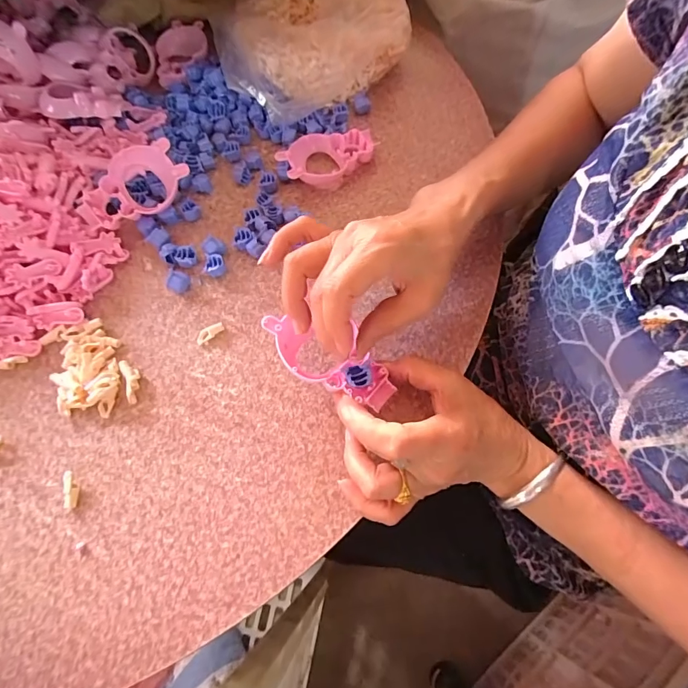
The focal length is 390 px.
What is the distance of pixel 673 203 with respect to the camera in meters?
0.176

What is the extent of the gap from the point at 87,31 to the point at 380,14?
0.341 meters

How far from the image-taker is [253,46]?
436 mm

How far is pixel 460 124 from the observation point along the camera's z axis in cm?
43.9

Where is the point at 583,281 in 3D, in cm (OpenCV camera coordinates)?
(14.3, -3.7, 23.5)

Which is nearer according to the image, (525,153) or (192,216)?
(525,153)

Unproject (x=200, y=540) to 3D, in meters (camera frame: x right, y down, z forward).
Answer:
(-0.098, 0.135, 0.270)

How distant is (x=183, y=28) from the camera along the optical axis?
50.9 cm

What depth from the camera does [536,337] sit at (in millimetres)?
290

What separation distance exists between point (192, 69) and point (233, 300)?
1.032 ft

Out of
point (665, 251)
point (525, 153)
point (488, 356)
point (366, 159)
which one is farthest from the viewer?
point (366, 159)

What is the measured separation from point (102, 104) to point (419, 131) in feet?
1.112

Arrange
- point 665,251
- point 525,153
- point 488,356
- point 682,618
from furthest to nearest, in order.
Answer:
1. point 488,356
2. point 525,153
3. point 682,618
4. point 665,251

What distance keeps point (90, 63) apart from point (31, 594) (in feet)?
1.706

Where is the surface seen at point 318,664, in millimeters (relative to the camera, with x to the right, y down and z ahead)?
(-53, 684, 840)

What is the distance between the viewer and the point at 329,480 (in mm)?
283

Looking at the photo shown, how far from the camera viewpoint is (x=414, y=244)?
24.5 centimetres

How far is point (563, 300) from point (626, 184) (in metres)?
0.072

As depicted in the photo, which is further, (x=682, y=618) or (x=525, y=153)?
(x=525, y=153)

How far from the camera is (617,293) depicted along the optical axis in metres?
0.216

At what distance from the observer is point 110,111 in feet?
1.372

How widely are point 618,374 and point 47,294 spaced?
0.436 meters
